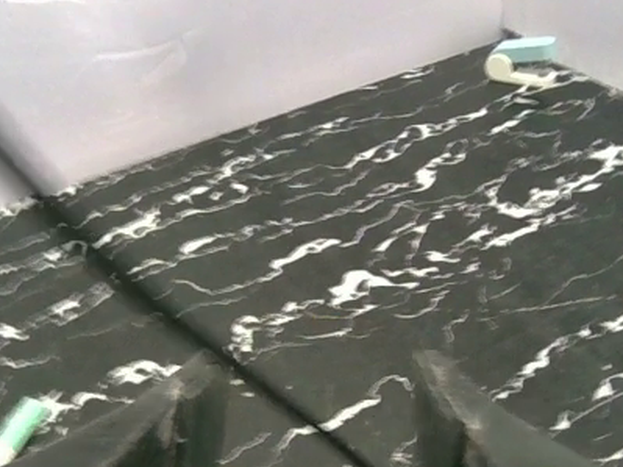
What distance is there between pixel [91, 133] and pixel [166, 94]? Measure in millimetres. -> 76 mm
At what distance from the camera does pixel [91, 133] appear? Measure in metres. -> 0.621 m
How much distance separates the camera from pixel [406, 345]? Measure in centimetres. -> 40.2 cm
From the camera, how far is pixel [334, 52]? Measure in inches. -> 27.8 in
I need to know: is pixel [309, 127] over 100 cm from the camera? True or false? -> false
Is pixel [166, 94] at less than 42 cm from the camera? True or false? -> false
